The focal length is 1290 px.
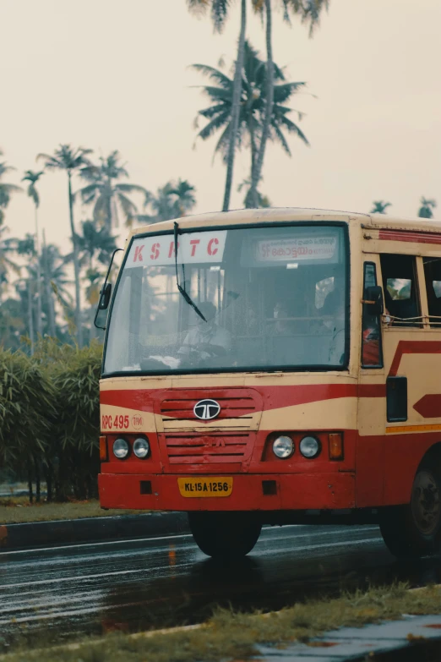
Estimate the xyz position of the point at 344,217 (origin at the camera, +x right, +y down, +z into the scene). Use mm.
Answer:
(977, -894, 10172)

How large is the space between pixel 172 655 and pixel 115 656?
0.27 m

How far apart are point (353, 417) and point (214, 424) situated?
3.45 feet

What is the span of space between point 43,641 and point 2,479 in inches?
742

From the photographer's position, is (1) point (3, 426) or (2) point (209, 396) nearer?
(2) point (209, 396)

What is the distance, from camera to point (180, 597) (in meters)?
8.97

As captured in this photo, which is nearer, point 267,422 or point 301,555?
point 267,422

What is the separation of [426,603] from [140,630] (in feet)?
5.56

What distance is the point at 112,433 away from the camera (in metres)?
10.4

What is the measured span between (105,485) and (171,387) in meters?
1.04

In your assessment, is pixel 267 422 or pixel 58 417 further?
pixel 58 417

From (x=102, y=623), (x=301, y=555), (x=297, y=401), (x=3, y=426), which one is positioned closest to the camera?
(x=102, y=623)

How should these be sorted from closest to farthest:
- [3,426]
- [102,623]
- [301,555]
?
1. [102,623]
2. [301,555]
3. [3,426]

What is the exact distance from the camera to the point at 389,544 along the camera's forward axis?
1073cm

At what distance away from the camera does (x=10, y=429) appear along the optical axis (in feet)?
55.9

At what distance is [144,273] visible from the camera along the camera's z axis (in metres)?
10.8

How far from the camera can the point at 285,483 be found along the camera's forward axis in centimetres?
955

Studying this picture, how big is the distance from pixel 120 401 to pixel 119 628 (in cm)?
298

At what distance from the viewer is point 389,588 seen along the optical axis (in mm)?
8445

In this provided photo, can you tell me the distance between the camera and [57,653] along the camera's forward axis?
6180 millimetres

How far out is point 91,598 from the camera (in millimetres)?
9141

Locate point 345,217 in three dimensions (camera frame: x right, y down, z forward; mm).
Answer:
(983, -893, 10164)

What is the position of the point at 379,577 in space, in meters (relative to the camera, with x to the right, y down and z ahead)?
(1.23, 1.89, 9.91)
